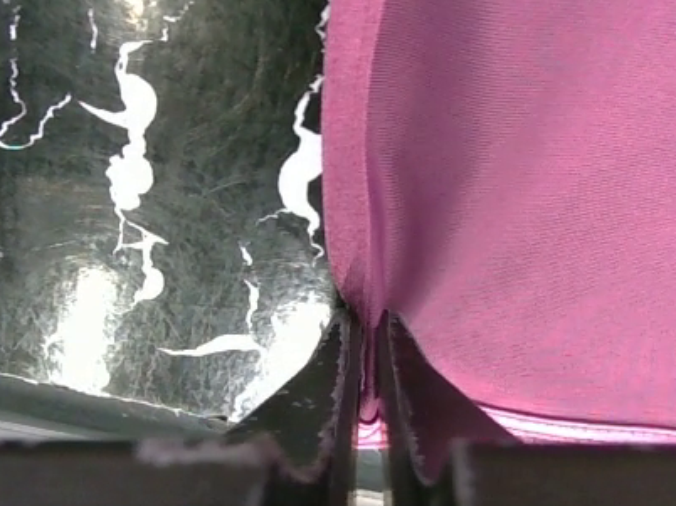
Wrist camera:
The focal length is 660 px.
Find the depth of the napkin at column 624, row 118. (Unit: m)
Approximately 0.120 meters.
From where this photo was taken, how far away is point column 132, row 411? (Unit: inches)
Approximately 6.7 inches.
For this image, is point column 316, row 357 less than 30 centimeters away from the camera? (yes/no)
Yes.
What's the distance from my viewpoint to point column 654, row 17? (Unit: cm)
Approximately 10.9 centimeters.
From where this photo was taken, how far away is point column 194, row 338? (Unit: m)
Approximately 0.155 meters.
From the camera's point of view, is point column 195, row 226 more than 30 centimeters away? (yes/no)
No.
